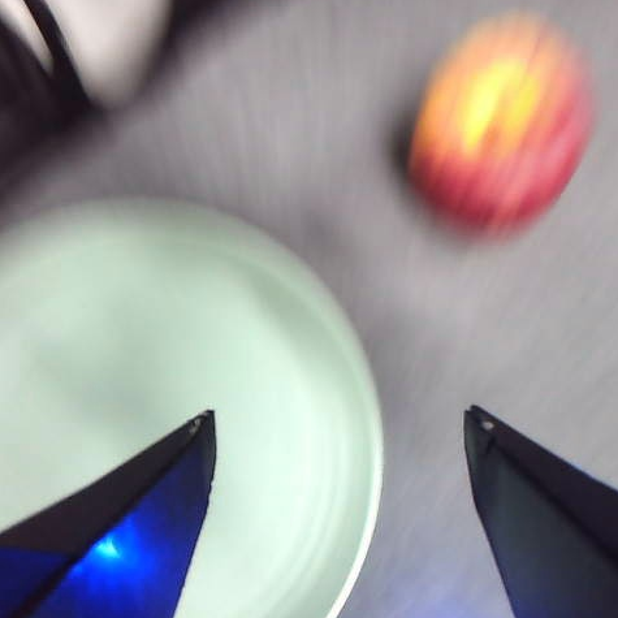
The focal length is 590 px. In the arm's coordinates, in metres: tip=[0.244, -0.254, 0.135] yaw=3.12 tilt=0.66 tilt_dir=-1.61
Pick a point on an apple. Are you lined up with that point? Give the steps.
Apple: at (501, 120)
Going straight down, the gripper lands at: (339, 458)
Offset right in the image ≈ 0.061 m
Offset up in the image ≈ 0.121 m
Image right, in the arm's axes = (cos(yaw), sin(yaw)) = (cos(3.12), sin(3.12)) = (-1.000, 0.022)
Image up, in the arm's axes = (-sin(yaw), cos(yaw)) = (-0.022, -1.000)
Move = offset right * image right + offset up * image up = 0.061 * (-1.000, 0.022) + 0.121 * (-0.022, -1.000) = (-0.064, -0.120) m
Goal = tip + move = (0.244, -0.254) + (-0.064, -0.120) = (0.180, -0.374) m
Length of the move = sqrt((-0.064)^2 + (-0.120)^2) = 0.136 m
Lined up (within 0.02 m)? 0.136 >= 0.02, so no
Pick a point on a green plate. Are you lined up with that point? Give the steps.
Green plate: at (138, 388)
Going straight down, the gripper lands at: (339, 458)
Offset right in the image ≈ -0.088 m
Offset up in the image ≈ 0.031 m
Image right, in the arm's axes = (cos(yaw), sin(yaw)) = (cos(3.12), sin(3.12)) = (-1.000, 0.022)
Image up, in the arm's axes = (-sin(yaw), cos(yaw)) = (-0.022, -1.000)
Move = offset right * image right + offset up * image up = -0.088 * (-1.000, 0.022) + 0.031 * (-0.022, -1.000) = (0.087, -0.033) m
Goal = tip + move = (0.244, -0.254) + (0.087, -0.033) = (0.331, -0.287) m
Length of the move = sqrt(0.087^2 + (-0.033)^2) = 0.093 m
Lined up (within 0.02 m)? 0.093 >= 0.02, so no
